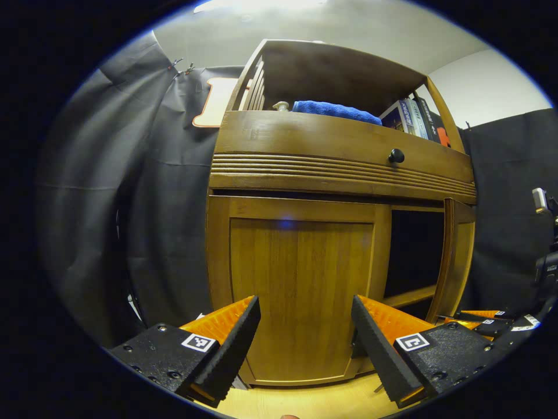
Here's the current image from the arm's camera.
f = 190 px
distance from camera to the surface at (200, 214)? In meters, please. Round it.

0.57 m

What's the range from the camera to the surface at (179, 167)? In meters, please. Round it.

0.56 m

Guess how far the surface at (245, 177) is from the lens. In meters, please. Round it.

0.23 m

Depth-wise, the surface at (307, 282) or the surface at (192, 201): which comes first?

The surface at (307, 282)

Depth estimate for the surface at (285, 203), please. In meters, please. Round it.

0.23 m

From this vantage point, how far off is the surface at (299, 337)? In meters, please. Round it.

0.23 m

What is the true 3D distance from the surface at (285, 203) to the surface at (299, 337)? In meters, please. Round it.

0.24 m

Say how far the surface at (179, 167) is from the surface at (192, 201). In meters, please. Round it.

0.14 m

